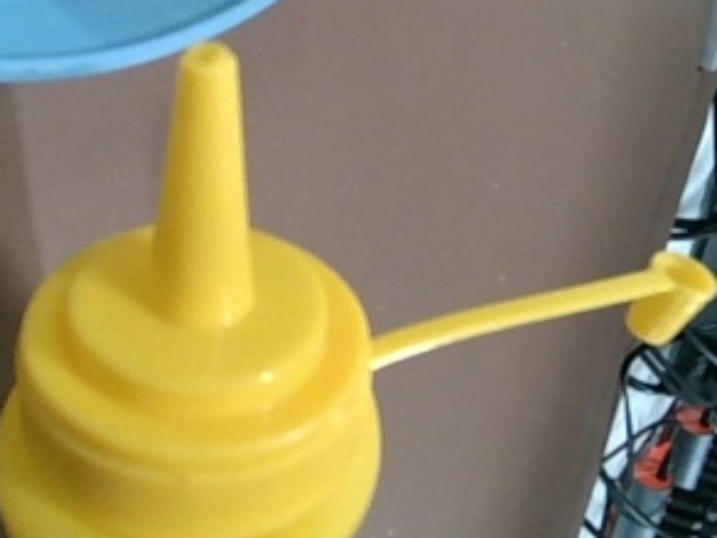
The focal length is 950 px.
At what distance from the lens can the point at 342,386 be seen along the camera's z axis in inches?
4.10

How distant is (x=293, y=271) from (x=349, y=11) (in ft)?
0.424

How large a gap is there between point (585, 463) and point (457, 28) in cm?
38.7

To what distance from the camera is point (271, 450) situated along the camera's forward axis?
0.319ft

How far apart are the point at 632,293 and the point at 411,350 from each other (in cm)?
5.3

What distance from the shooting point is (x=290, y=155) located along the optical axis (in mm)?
228

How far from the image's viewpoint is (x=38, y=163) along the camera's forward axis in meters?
0.167

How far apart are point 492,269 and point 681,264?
15.0 centimetres

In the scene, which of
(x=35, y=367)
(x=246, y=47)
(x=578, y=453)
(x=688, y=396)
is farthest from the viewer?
(x=688, y=396)

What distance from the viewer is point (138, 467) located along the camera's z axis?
93 millimetres

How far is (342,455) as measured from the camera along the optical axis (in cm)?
10.6

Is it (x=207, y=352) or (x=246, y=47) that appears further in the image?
(x=246, y=47)

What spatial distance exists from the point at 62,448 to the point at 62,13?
6.6 cm

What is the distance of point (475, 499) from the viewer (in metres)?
0.451

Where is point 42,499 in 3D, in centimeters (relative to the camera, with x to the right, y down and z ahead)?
(-3.3, 2.4, 9.8)

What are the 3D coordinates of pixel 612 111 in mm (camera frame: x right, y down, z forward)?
(101, -63, 385)

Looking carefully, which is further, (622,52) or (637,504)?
(637,504)

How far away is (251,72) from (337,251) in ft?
0.240

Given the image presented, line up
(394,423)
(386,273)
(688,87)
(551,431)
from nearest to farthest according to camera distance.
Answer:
1. (386,273)
2. (394,423)
3. (688,87)
4. (551,431)

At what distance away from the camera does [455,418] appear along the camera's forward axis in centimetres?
38.8

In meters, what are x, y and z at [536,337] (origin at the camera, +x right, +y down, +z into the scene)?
(0.076, 0.029, 0.425)

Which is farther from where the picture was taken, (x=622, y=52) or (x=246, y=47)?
(x=622, y=52)

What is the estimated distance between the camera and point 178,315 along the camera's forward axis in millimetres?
100
